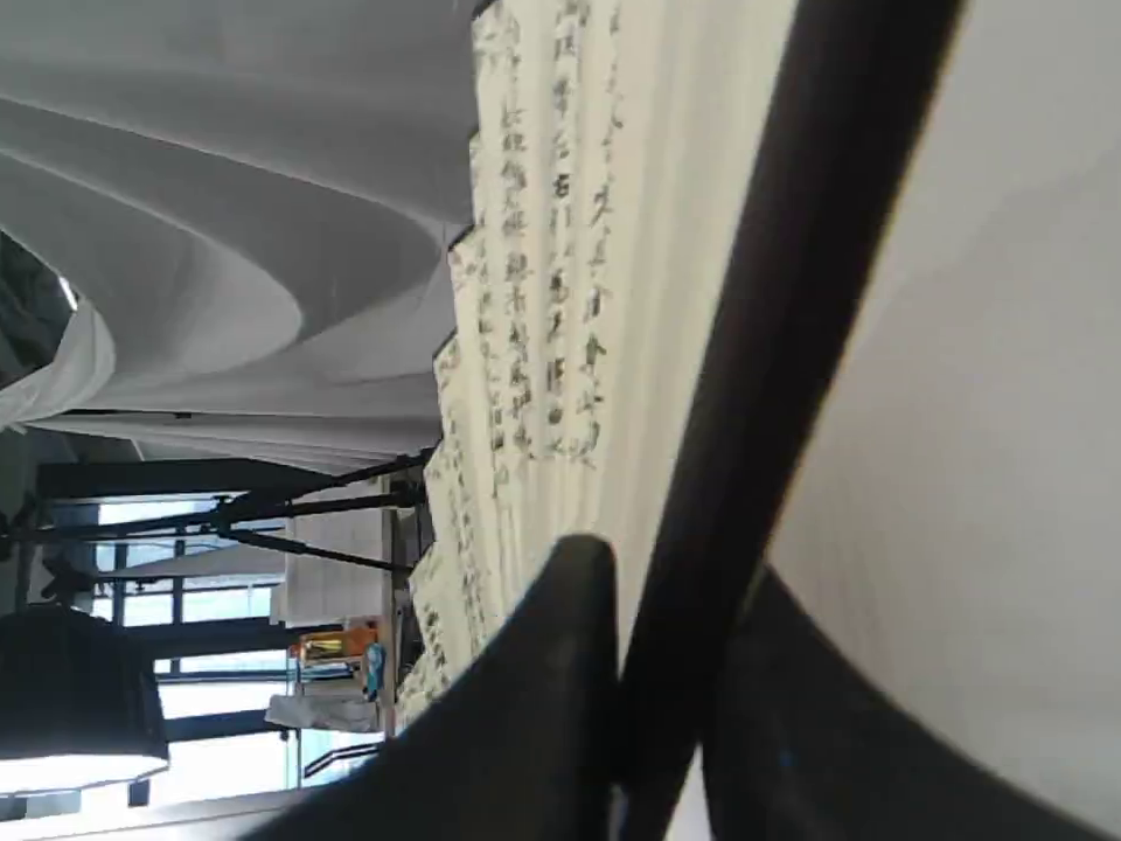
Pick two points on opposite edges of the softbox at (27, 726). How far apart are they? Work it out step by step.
Physical span ≈ 57.1 cm
Edge pixels: (10, 615), (38, 796)
Apparent span = sqrt((38 - 10)^2 + (796 - 615)^2) = 183 px
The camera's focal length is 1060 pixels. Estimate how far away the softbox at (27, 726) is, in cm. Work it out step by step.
Depth = focal length * physical span / apparent span = 1060 * 57.1 / 183 = 330.7 cm
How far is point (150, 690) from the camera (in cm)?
341.7
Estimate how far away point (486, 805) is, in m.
0.065
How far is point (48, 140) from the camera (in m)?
1.664
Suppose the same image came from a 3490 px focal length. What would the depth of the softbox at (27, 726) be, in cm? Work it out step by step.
Depth = focal length * physical span / apparent span = 3490 * 57.1 / 183 = 1089.0 cm
